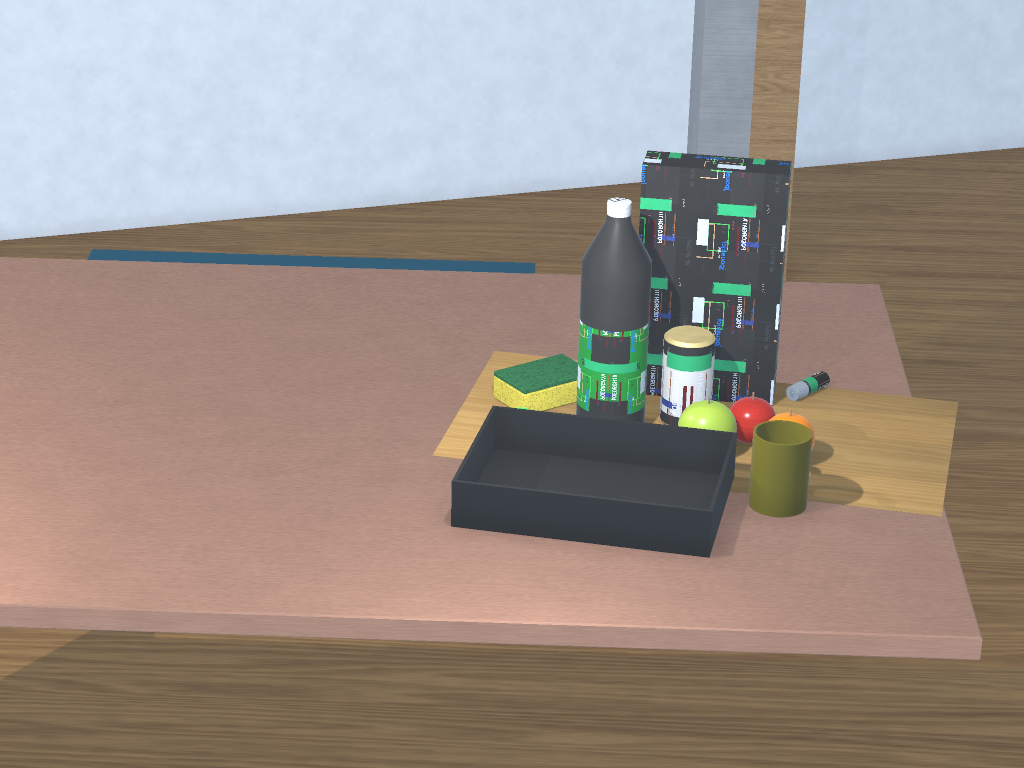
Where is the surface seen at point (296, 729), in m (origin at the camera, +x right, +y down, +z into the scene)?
(-0.350, 0.561, 3.961)

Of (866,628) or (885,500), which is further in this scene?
(885,500)

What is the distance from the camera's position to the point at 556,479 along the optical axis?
2.996 m

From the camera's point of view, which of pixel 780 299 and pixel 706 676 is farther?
pixel 706 676

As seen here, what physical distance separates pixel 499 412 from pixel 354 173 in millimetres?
3185

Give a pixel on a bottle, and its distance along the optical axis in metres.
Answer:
(614,320), 3.028 metres

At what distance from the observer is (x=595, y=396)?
3.077m

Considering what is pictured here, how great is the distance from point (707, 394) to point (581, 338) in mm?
187

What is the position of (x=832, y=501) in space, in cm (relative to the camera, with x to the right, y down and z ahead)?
(39.0, 14.3, 296.5)

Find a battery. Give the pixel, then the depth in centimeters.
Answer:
(807,386), 323.4 centimeters

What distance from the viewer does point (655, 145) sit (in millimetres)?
6399

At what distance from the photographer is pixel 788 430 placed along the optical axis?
2.948 meters

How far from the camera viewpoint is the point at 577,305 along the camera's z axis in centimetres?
351.9

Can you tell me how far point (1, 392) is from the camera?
3.202 m

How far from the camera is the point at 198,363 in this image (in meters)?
3.302

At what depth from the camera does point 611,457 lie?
9.981 ft

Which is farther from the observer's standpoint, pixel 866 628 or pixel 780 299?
pixel 780 299

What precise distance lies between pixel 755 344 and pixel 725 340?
3.9 cm

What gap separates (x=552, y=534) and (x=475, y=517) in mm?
93
